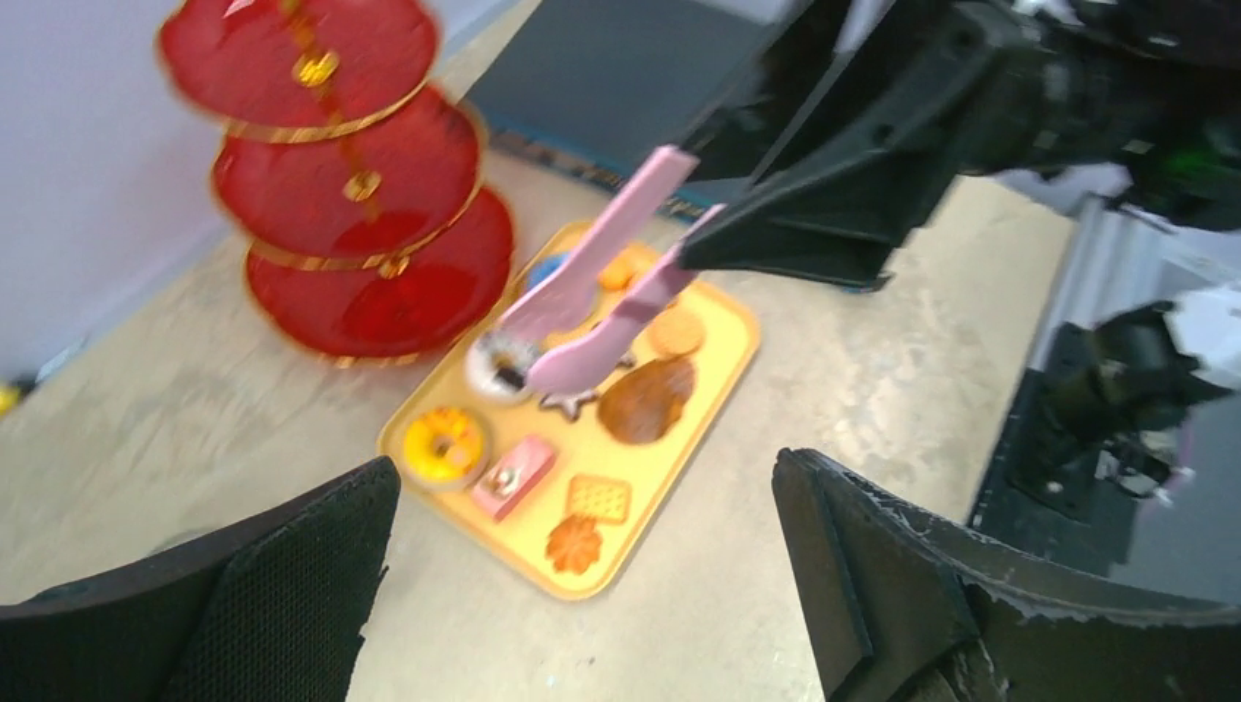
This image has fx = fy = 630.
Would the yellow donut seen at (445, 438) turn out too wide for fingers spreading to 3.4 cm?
Yes
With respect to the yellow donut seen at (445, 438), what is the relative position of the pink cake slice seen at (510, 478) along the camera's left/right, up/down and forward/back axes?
Right by 5.5 cm, down by 2.8 cm and back by 2.3 cm
